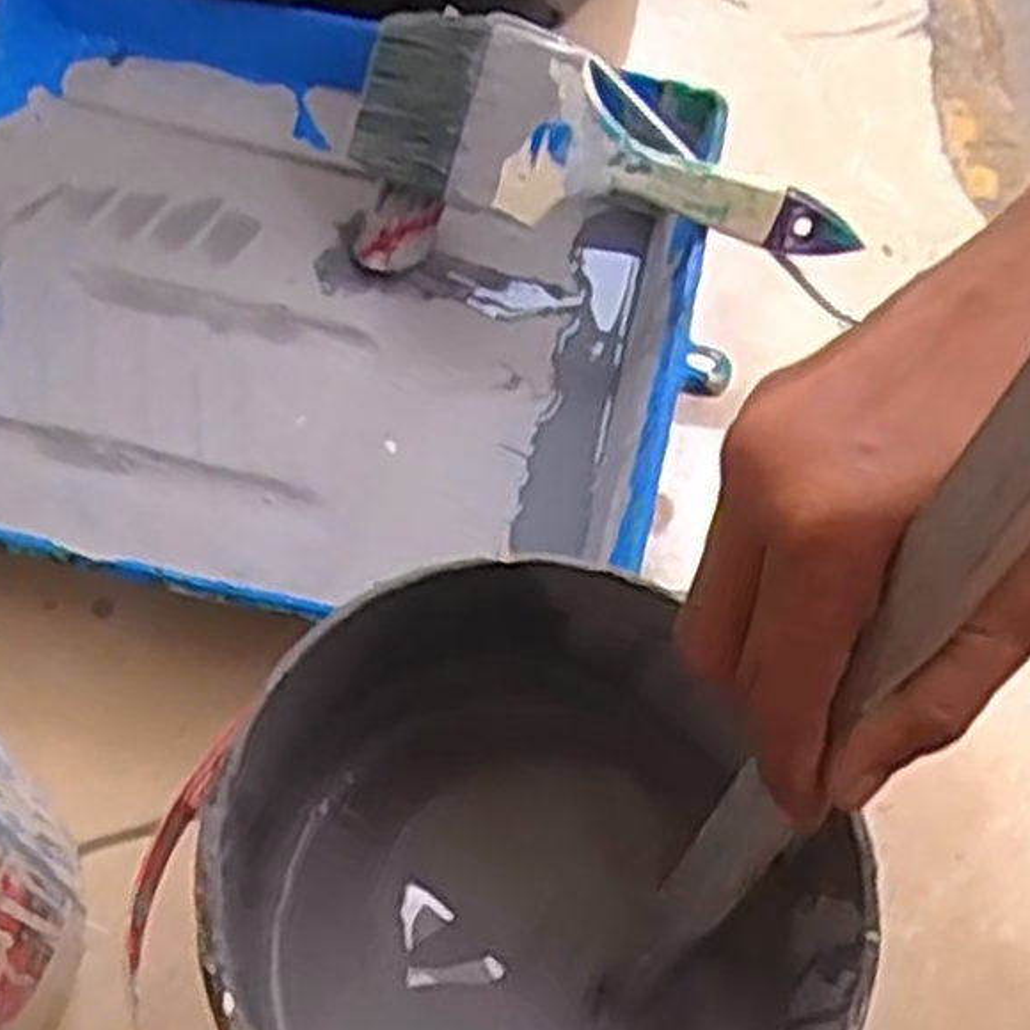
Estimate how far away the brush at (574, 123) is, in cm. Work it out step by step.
Opposite edges: (354, 119), (862, 242)
Actual size parallel to the image plane ≈ 21.3 cm
Size in pixels = √((862 − 354)² + (242 − 119)²) = 523 px
Focal length ≈ 1350 px
Depth = focal length × actual size / size in pixels = 1350 × 21.3 / 523 = 55.0 cm
